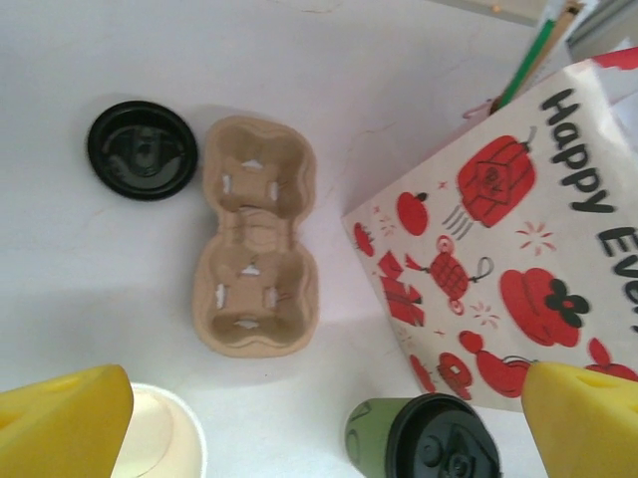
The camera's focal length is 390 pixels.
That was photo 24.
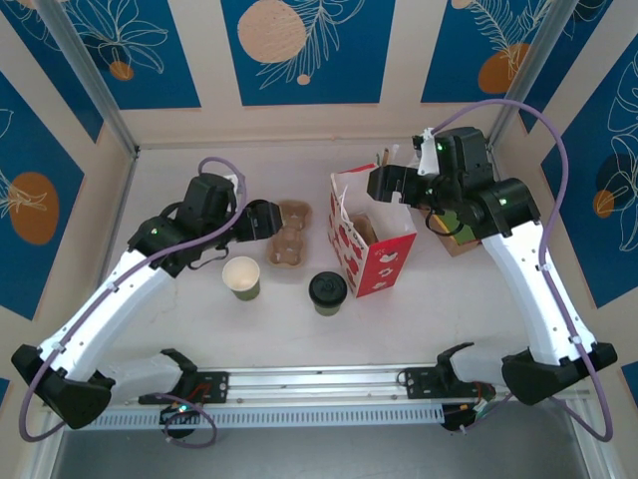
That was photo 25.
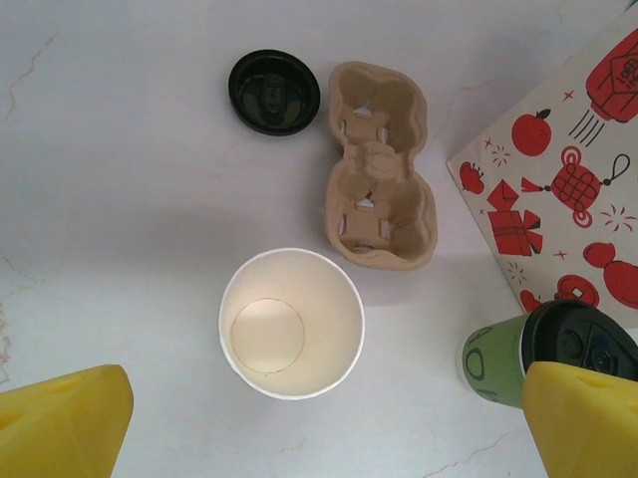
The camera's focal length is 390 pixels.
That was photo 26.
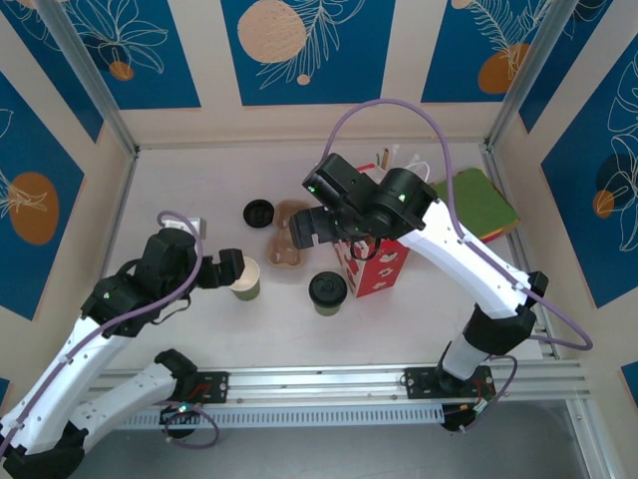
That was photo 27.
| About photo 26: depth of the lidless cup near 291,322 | 13.0 inches. |
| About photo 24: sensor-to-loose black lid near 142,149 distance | 13.9 inches. |
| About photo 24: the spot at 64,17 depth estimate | 14.4 inches. |
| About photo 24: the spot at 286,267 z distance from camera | 14.2 inches. |
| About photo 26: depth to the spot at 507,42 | 21.1 inches. |
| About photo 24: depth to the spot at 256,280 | 14.4 inches. |
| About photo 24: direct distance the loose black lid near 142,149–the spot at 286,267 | 6.6 inches. |
